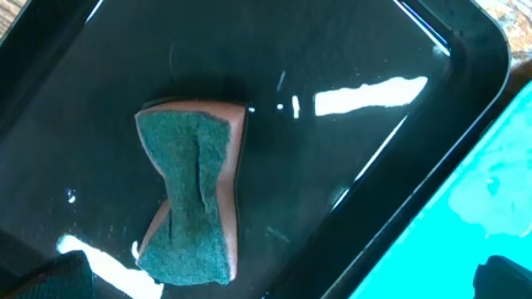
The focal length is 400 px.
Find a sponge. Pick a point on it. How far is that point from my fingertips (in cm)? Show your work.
Where the fingertips would meet: at (282, 273), depth ~ 9.5 cm
Sponge: at (190, 130), depth ~ 18.6 cm
Ahead = object depth - fingertip depth = 18.6 - 9.5 = 9.1 cm
Right of the fingertips ~ -4.4 cm
Down from the fingertips ~ -3.5 cm
Total distance = sqrt(ahead**2 + right**2 + down**2) = sqrt(9.1**2 + (-4.4)**2 + (-3.5)**2) = 10.7 cm
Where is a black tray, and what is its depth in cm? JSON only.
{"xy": [261, 9], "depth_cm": 20.9}
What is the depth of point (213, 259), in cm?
20.3
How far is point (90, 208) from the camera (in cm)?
22.1
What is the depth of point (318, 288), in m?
0.22
